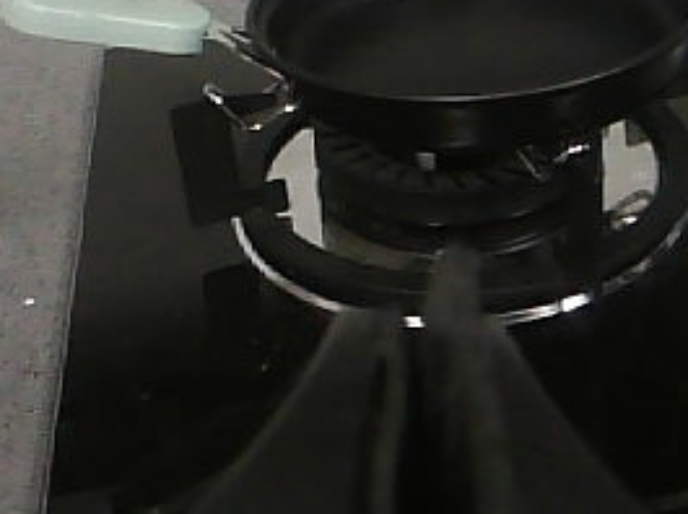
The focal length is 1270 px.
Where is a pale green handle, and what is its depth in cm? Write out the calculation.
Position in the image: (55, 9)
Edge pixels: (2, 2), (208, 28)
Apparent span = √((208 - 2)² + (28 - 2)²) = 208 px
True span ≈ 6.3 cm
Depth = focal length × true span / apparent span = 1270 × 6.3 / 208 = 38.5 cm
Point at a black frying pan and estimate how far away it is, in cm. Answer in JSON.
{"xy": [476, 27], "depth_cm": 49.1}
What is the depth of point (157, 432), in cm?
39.4
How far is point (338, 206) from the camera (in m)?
0.463
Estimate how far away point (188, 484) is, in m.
0.374
